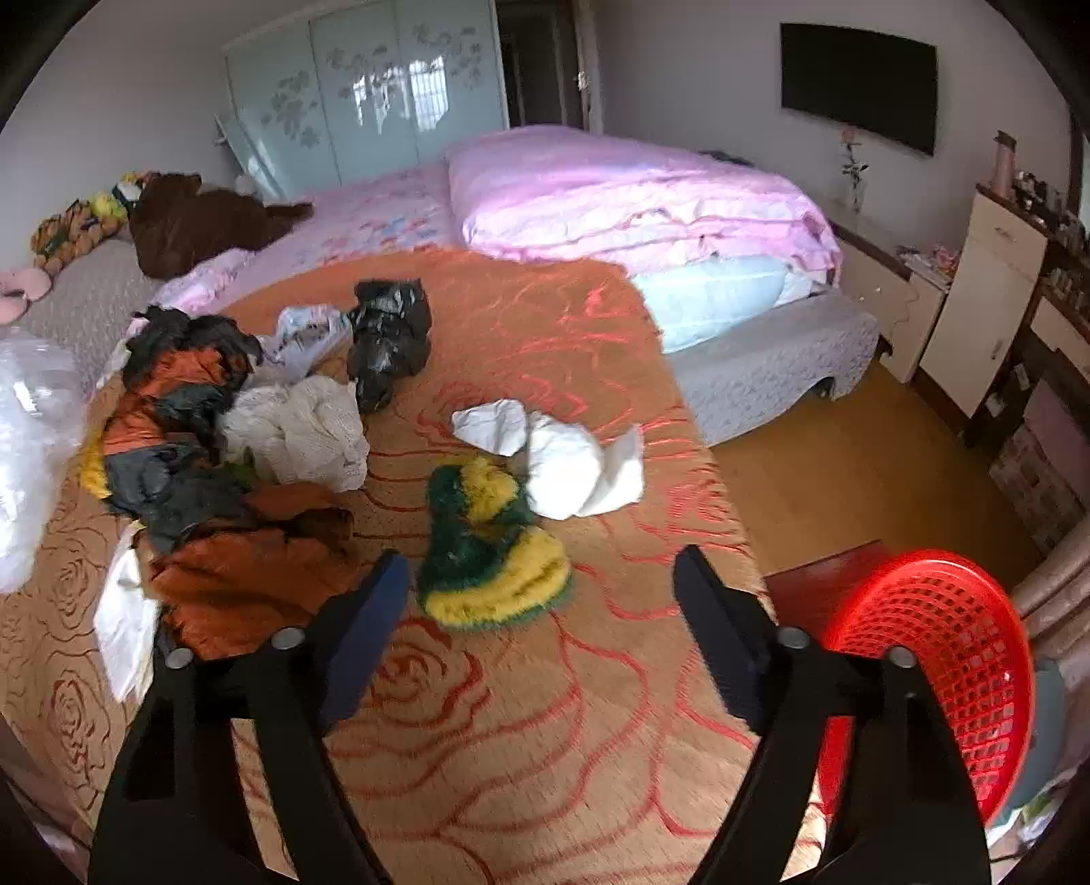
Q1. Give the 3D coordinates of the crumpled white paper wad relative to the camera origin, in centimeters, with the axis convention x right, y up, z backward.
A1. (0.6, -0.3, -14.9)

